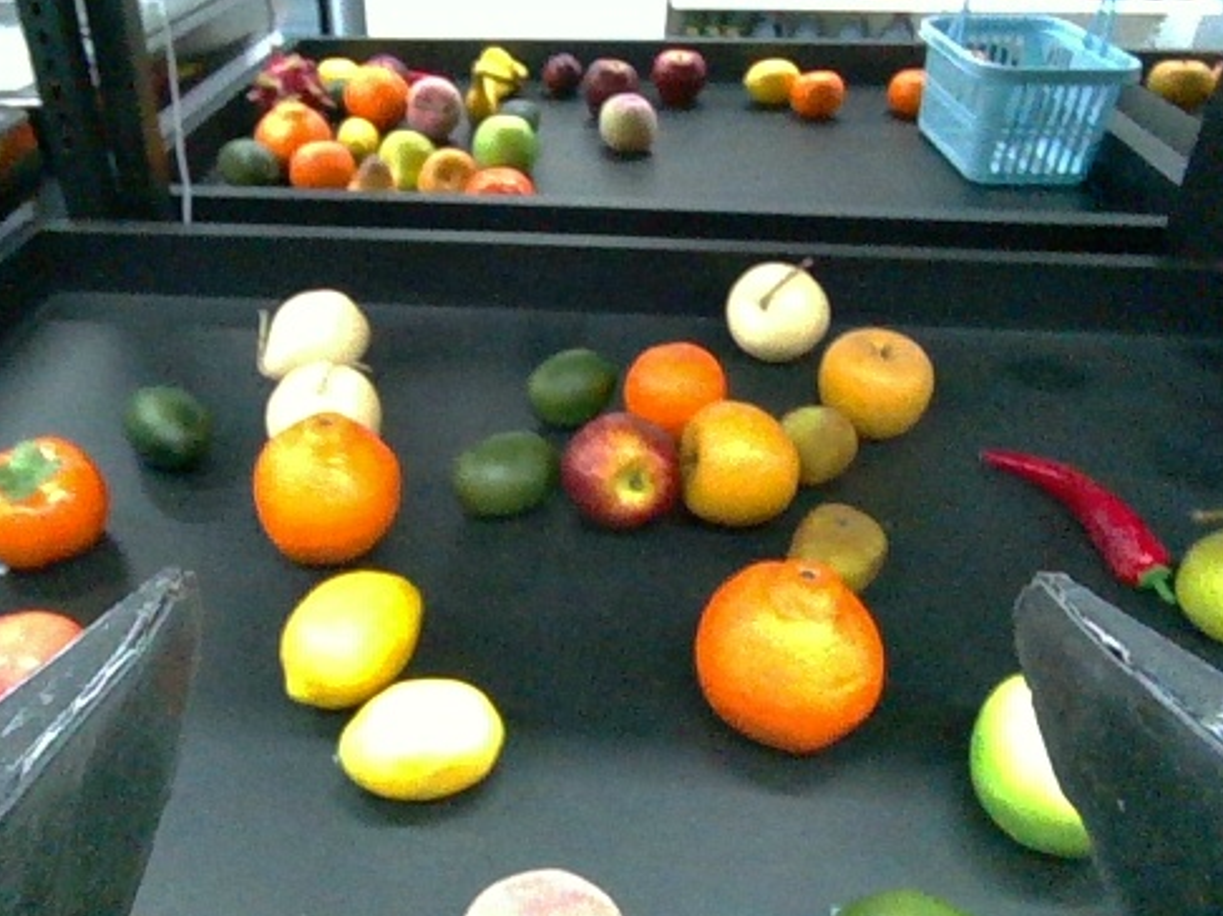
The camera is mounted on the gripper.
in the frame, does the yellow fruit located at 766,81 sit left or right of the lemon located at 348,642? right
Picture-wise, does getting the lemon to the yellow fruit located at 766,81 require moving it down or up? up
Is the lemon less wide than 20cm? yes
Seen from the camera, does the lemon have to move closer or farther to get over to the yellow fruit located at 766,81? farther
